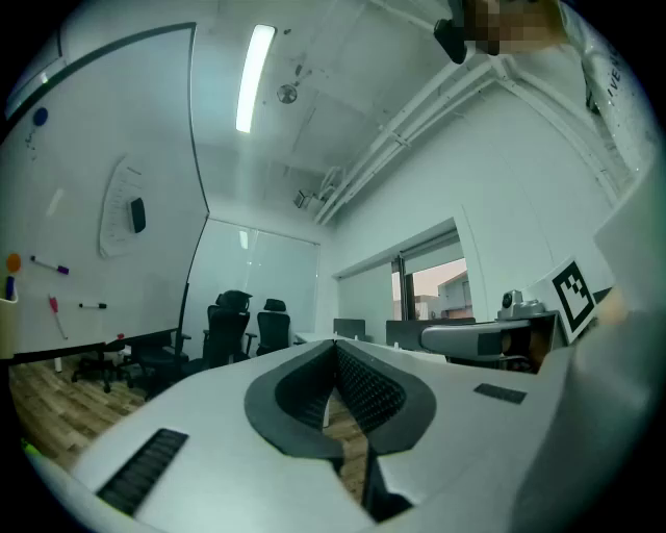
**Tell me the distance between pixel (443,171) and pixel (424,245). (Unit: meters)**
0.774 m

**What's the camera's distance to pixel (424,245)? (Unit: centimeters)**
151.2 cm

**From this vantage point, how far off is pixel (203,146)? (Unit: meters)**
2.089 m

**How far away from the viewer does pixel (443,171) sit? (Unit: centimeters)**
119.3 cm

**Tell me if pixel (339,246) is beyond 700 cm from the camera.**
no

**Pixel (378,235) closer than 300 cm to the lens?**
yes

